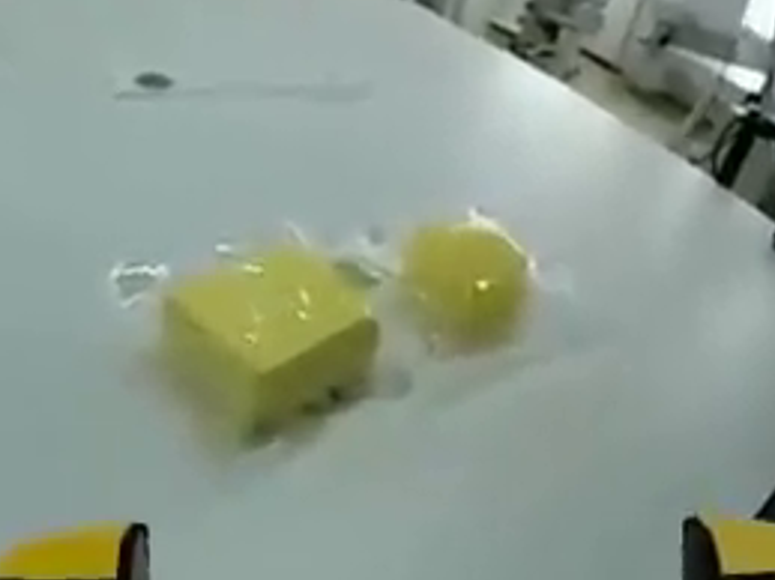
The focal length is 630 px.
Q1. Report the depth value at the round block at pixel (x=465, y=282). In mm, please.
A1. It's about 374 mm away.

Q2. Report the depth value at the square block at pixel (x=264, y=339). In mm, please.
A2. It's about 276 mm away.

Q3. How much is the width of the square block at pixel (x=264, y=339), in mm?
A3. Around 108 mm across.

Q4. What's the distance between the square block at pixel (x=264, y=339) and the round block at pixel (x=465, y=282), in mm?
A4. Approximately 139 mm.

